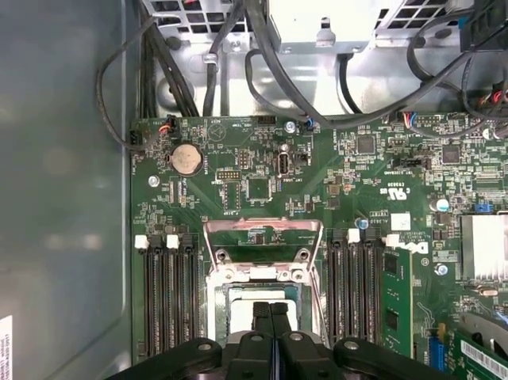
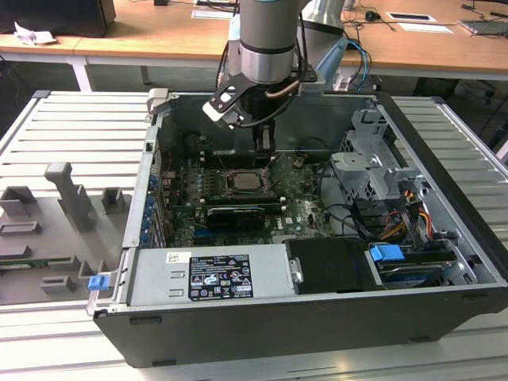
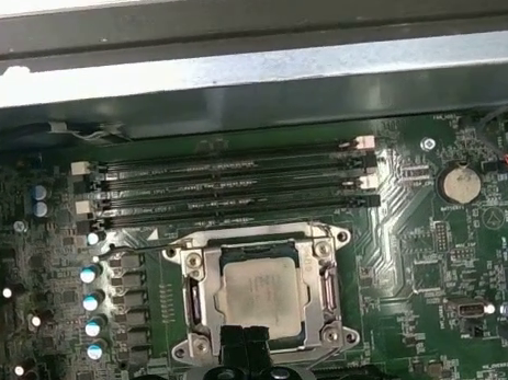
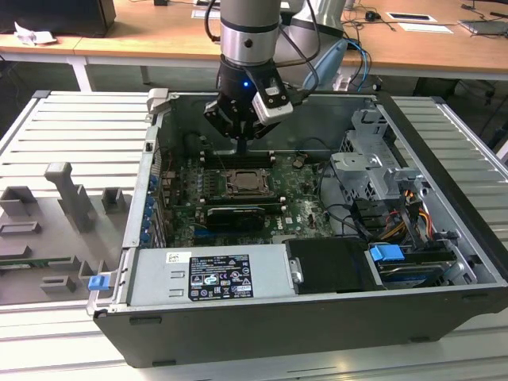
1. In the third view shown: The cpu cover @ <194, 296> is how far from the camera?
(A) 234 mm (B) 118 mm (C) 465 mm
A
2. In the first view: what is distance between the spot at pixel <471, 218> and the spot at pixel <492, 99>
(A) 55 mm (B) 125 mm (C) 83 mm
C
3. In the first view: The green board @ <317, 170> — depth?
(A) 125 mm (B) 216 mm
B
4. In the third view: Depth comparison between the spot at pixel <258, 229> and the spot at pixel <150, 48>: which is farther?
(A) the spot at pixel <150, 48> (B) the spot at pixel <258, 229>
B
